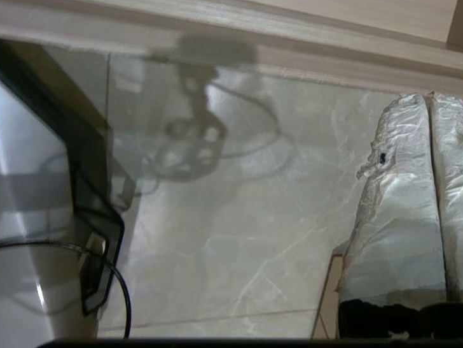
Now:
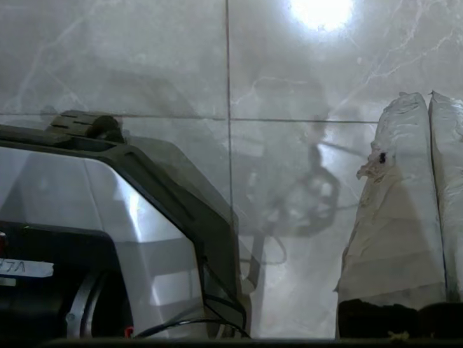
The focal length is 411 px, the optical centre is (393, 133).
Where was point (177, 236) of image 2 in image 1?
[46, 135]
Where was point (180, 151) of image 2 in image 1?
[43, 48]
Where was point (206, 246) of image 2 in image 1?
[81, 152]
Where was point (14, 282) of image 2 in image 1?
out of view
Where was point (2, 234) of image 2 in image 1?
out of view
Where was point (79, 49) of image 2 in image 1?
out of view
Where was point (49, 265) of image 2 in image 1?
out of view
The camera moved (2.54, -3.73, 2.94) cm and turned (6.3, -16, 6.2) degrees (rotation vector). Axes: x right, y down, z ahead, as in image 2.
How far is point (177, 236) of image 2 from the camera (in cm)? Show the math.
Same point in image 1: (46, 135)
Lens distortion: too large to triangulate
Depth by eye ≈ 51.4 cm
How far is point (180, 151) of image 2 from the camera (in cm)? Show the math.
Same point in image 1: (43, 48)
Lens distortion: too large to triangulate
Depth by eye ≈ 71.3 cm
